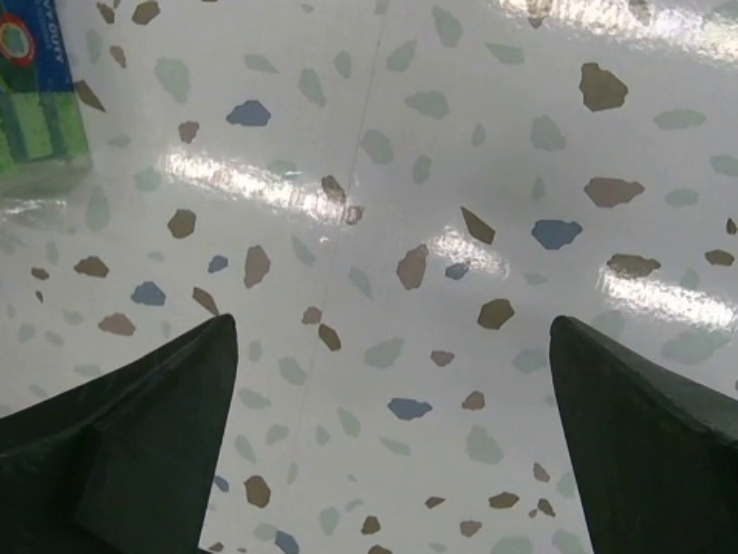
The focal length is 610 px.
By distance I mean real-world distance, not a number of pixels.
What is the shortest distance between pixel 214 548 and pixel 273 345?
0.13m

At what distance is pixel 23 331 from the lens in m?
0.32

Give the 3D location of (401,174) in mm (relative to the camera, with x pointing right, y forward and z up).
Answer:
(13, 246, 42)

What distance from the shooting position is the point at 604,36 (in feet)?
0.69

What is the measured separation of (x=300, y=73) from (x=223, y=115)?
0.04 metres

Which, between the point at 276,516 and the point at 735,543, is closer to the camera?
the point at 735,543

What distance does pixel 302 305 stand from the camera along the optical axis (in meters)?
0.28

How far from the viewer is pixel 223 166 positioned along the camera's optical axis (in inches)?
10.46

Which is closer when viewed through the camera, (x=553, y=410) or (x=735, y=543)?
(x=735, y=543)

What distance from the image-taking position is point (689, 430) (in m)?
0.08

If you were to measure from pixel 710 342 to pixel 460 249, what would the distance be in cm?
10.5

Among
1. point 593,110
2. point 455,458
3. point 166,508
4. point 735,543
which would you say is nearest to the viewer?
point 735,543

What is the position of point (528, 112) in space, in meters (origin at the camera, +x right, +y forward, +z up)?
(0.060, 0.226, 0.062)

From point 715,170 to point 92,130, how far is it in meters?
0.26

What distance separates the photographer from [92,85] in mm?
272

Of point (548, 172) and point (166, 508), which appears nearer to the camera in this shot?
point (166, 508)

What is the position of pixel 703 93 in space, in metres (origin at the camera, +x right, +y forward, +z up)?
(0.119, 0.208, 0.065)

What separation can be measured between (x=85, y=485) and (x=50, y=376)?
28.4cm

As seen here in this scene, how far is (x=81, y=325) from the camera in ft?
1.03

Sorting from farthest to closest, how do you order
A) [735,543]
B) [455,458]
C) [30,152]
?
[455,458] > [30,152] > [735,543]

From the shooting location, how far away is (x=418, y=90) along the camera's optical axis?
23.4cm

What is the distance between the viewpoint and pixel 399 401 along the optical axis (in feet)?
0.91

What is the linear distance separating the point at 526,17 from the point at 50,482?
209 millimetres
